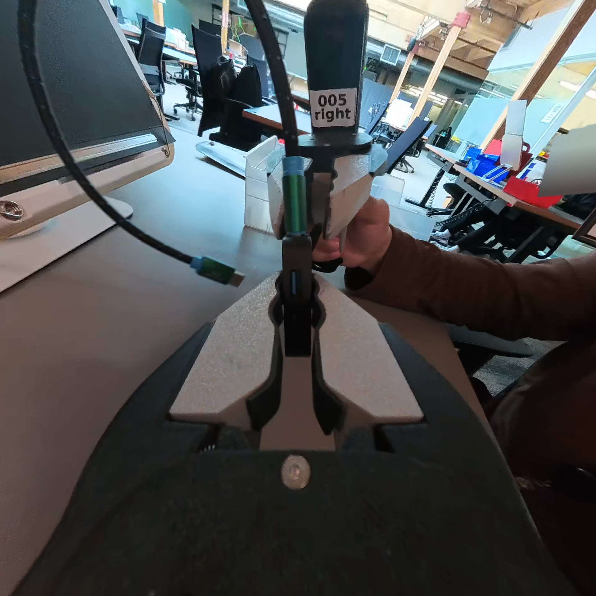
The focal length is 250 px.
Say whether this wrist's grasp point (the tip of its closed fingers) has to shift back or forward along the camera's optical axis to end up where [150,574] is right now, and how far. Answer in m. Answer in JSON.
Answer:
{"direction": "back", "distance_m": 0.114}

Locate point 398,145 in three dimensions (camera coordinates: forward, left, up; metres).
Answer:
(2.090, -0.842, 1.278)

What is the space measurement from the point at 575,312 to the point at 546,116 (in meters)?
6.065

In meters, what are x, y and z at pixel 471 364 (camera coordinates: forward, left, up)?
(0.513, -0.356, -0.137)

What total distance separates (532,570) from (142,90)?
42.8cm

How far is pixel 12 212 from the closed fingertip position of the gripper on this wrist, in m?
0.179

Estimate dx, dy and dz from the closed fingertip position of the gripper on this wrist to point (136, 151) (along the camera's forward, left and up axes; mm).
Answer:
(102, 164, 134)

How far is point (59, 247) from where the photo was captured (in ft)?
0.850

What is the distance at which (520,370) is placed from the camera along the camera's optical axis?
5.028ft

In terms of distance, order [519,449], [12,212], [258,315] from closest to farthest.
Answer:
1. [258,315]
2. [12,212]
3. [519,449]

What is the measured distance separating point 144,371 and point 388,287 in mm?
288

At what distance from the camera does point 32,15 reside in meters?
0.139

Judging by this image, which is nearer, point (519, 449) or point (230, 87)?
point (519, 449)

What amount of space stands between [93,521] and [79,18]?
376 millimetres

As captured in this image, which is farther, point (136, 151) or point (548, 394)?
point (548, 394)

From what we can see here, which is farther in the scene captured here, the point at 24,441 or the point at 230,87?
the point at 230,87

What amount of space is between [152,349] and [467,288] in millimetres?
370

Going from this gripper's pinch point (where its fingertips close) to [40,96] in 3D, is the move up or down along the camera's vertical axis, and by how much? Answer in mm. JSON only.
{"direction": "up", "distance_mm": 88}

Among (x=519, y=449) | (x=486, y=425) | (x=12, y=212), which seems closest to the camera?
(x=12, y=212)

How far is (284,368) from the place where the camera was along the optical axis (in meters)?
0.228

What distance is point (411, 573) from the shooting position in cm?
3.8

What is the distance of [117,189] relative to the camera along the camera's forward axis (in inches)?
15.04

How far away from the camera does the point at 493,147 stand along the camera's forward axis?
111.00 inches

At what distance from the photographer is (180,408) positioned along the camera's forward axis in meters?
0.065

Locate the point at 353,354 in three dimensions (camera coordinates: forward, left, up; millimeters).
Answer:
(81, -18, -18)

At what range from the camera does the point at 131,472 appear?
0.053m

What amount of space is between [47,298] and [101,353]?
8.1 centimetres
